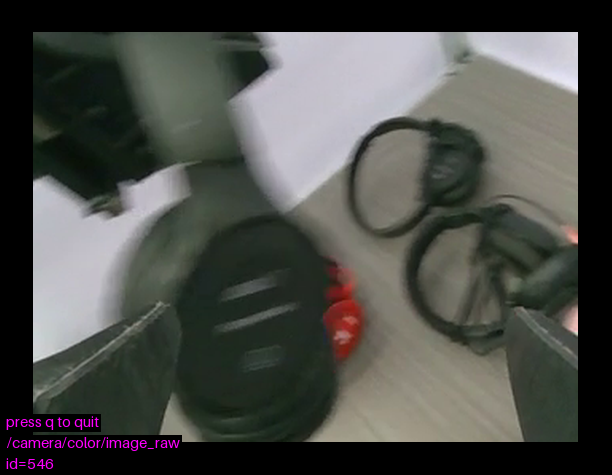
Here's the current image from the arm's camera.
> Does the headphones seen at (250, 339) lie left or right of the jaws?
left
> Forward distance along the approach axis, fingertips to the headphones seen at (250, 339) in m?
0.016 meters
